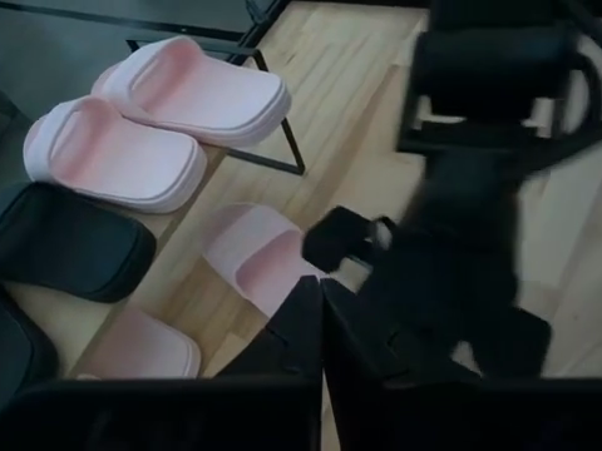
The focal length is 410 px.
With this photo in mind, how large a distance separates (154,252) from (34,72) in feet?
9.617

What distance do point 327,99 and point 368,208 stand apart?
19.5cm

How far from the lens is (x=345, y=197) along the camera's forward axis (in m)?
0.495

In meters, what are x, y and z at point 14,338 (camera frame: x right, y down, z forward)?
(-0.234, 0.093, 0.318)

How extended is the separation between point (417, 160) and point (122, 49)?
8.195ft

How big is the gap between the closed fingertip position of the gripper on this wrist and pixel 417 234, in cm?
10.0

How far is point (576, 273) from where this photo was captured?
1.269 ft

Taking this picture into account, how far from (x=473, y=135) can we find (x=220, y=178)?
0.406 metres

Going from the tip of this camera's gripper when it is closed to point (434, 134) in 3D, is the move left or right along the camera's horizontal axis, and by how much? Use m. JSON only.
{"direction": "right", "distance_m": 0.066}

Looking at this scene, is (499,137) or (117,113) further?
(117,113)

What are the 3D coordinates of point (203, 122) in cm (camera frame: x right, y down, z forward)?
(-8.9, -9.5, 36.8)

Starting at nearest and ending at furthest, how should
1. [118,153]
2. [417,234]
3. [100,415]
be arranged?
[100,415]
[417,234]
[118,153]

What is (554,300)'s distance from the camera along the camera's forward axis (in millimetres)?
380

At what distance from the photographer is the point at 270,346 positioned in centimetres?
6.7

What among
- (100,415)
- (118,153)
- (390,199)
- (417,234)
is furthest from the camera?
(390,199)

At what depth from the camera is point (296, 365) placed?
2.42 inches

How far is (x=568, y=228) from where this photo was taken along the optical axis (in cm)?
40.8

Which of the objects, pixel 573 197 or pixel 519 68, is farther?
pixel 573 197

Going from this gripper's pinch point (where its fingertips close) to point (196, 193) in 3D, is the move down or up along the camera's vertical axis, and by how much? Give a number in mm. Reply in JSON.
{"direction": "up", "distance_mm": 50}

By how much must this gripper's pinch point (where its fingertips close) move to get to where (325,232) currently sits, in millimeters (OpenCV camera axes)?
(15, -14, 228)

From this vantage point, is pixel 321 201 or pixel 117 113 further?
pixel 321 201

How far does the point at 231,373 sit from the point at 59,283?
1.079ft

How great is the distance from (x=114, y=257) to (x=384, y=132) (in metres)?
0.361

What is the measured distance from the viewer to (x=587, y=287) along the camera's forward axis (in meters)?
0.378

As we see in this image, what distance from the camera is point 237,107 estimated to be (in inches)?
14.36

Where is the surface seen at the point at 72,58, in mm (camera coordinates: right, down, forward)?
(-1466, -1072, 2522)

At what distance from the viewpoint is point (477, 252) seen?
190mm
